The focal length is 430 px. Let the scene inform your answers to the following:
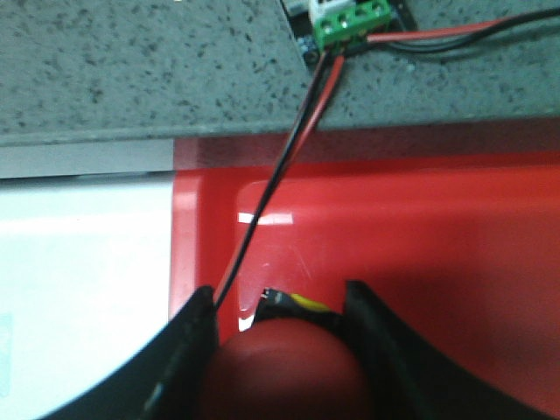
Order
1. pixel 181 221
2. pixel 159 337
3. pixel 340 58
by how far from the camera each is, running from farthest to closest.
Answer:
pixel 181 221 → pixel 340 58 → pixel 159 337

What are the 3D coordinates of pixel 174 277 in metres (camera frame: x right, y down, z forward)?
(-0.045, 0.034, 0.190)

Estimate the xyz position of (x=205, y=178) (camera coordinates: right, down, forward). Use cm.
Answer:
(-3.3, -1.0, 19.7)

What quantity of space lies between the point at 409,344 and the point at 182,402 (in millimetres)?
43

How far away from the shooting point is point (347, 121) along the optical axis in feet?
0.421

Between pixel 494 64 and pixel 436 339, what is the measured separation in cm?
12.7

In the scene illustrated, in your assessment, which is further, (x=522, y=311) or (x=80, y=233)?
(x=80, y=233)

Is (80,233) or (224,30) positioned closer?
(224,30)

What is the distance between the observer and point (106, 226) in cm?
22.8

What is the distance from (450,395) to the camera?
66 mm

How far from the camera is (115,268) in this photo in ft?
0.734

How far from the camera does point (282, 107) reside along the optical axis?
0.131 meters

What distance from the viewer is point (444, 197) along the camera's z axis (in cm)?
21.2

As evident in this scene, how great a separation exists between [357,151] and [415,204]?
0.075m

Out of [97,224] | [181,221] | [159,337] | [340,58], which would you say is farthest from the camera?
[97,224]

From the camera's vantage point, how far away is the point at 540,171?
8.11 inches

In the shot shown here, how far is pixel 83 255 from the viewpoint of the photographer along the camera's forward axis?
227 mm

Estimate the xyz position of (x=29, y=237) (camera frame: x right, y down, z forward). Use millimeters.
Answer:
(-132, 20, 232)

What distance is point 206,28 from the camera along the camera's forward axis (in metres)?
0.139

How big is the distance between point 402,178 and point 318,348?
13.8 cm

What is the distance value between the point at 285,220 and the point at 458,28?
119 mm

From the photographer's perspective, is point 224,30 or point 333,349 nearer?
point 333,349

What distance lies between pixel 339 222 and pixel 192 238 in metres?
0.073
